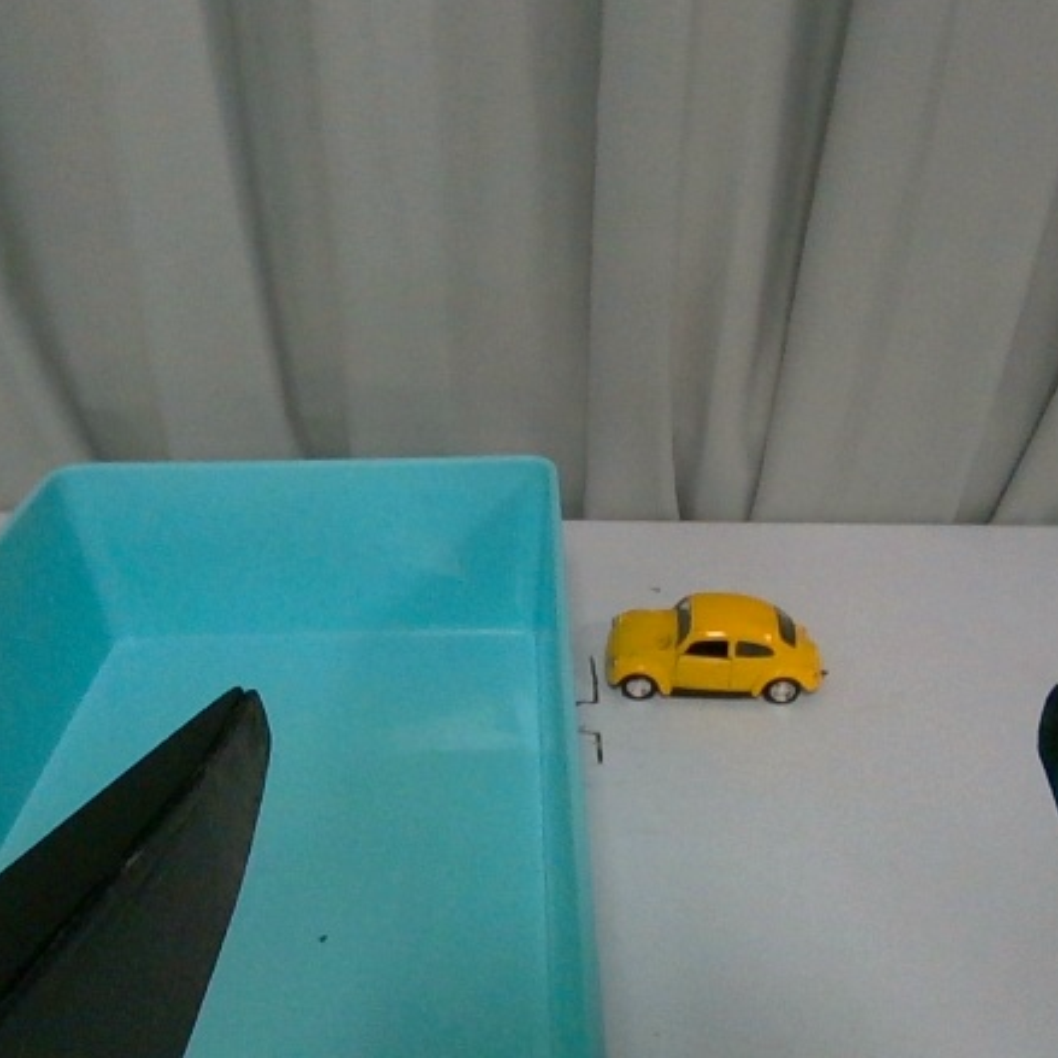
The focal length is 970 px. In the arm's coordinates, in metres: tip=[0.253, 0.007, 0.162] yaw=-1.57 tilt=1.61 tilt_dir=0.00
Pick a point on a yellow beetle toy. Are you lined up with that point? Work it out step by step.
Yellow beetle toy: pixel (716, 651)
Spot straight below the gripper: below the image
Error right in the image ≈ 0.074 m
Error up in the image ≈ 0.286 m
Image right, in the arm's axes = (cos(yaw), sin(yaw)) = (cos(-1.57), sin(-1.57)) = (0.001, -1.000)
Image up, in the arm's axes = (-sin(yaw), cos(yaw)) = (1.000, 0.001)
Move = error right × image right + error up × image up = 0.074 × (0.001, -1.000) + 0.286 × (1.000, 0.001) = (0.286, -0.074) m
New position = tip + move = (0.253, 0.007) + (0.286, -0.074) = (0.539, -0.067) m
Distance to move = √(0.286² + (-0.074)²) = 0.295 m
Lined up (within 0.02 m)? 0.295 ≥ 0.02, so no
